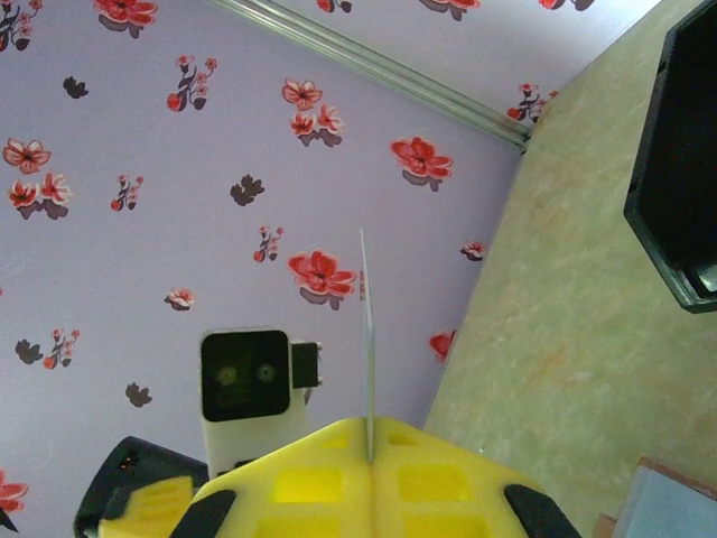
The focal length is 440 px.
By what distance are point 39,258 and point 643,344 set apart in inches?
31.57

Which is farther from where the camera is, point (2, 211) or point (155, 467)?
point (2, 211)

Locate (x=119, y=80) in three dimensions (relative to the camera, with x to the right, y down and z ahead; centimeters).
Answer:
(-40.9, -32.0, 72.9)

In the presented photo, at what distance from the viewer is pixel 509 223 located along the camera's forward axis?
635mm

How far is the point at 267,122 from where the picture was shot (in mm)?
757

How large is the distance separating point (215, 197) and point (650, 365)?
65.1 cm

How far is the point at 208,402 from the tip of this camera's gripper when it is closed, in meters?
0.131

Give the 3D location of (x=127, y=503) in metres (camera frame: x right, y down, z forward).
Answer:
(-0.080, 0.080, 0.147)

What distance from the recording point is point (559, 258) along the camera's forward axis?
45.6 cm

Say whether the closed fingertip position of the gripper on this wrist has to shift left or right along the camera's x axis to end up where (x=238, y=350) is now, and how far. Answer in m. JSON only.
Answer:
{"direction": "left", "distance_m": 0.060}

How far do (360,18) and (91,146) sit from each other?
489mm

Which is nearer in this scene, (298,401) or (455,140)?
(298,401)

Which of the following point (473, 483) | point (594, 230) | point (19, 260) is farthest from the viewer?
point (19, 260)

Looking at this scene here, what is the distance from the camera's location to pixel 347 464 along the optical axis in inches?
2.78

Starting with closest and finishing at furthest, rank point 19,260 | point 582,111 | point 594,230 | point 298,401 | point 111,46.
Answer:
point 298,401 < point 594,230 < point 582,111 < point 19,260 < point 111,46

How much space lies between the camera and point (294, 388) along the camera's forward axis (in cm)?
21.0

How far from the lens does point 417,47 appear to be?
716 millimetres

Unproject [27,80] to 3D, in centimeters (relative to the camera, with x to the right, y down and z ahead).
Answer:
(-54.8, -31.1, 70.8)

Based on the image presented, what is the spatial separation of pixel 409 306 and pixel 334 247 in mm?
164

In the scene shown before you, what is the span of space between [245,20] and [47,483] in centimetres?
81.6

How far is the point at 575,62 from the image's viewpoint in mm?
609

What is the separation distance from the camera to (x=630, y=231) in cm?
36.4

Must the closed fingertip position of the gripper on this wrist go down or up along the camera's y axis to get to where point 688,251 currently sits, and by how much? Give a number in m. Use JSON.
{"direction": "up", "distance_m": 0.047}

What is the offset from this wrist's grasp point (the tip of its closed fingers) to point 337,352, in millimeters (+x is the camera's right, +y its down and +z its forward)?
(-41, 101, 635)

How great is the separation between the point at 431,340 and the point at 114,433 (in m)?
0.526

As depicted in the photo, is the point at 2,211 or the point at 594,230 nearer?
the point at 594,230

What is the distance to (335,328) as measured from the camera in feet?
2.402
